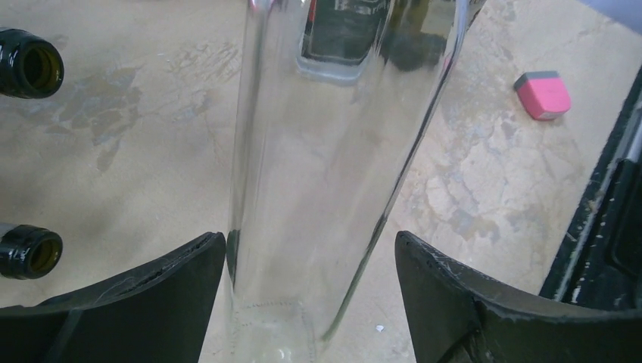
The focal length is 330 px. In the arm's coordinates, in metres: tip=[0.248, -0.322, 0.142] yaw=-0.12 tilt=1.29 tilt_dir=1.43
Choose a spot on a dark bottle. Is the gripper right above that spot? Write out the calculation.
Dark bottle: at (32, 69)
Spot straight below the gripper: (302, 285)
Gap right in the picture ~ -0.122 m
Gap up in the picture ~ 0.063 m
Picture right, in the arm's axes = (cos(yaw), sin(yaw)) = (cos(-0.12), sin(-0.12)) = (0.993, -0.120)
Picture up, in the arm's axes = (-sin(yaw), cos(yaw)) = (0.120, 0.993)
Move = gap right * picture right + gap up * picture up = -0.122 * (0.993, -0.120) + 0.063 * (0.120, 0.993) = (-0.114, 0.077) m
Goal = tip + move = (0.248, -0.322) + (-0.114, 0.077) = (0.134, -0.245) m
Distance to move = sqrt((-0.114)**2 + 0.077**2) = 0.138 m
Lined up (within 0.02 m)? 0.138 >= 0.02, so no
